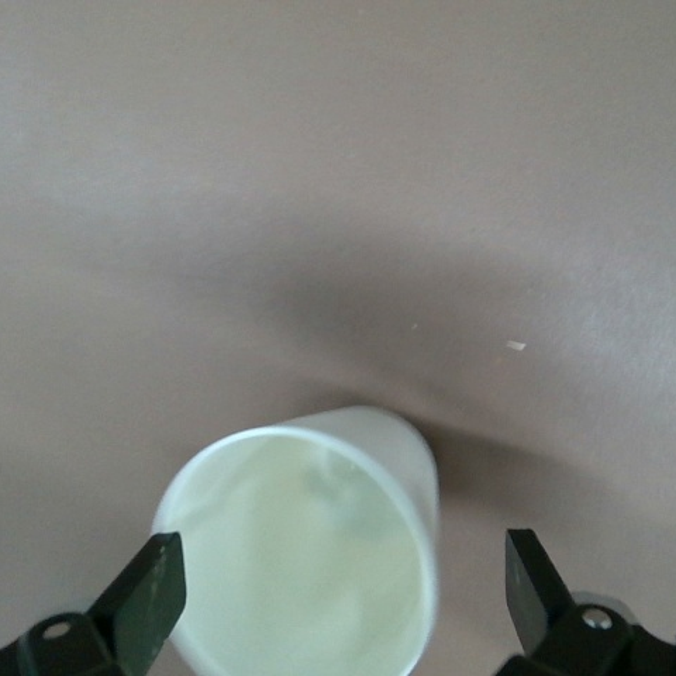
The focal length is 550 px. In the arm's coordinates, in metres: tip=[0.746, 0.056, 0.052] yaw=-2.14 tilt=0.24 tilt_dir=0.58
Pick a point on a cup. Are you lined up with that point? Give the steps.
Cup: at (303, 517)
Going straight down, the gripper lands at: (380, 489)
Error right in the picture ≈ -0.027 m
Error up in the picture ≈ -0.008 m
Picture right, in the arm's axes = (cos(yaw), sin(yaw)) = (cos(-2.14), sin(-2.14)) = (-0.539, -0.842)
Picture up, in the arm's axes = (-sin(yaw), cos(yaw)) = (0.842, -0.539)
Move = error right × picture right + error up × picture up = -0.027 × (-0.539, -0.842) + (-0.008) × (0.842, -0.539) = (0.008, 0.027) m
Target = tip + move = (0.746, 0.056) + (0.008, 0.027) = (0.754, 0.083) m
Distance to move = √(0.008² + 0.027²) = 0.028 m
Lined up (within 0.02 m)? 0.028 ≥ 0.02, so no
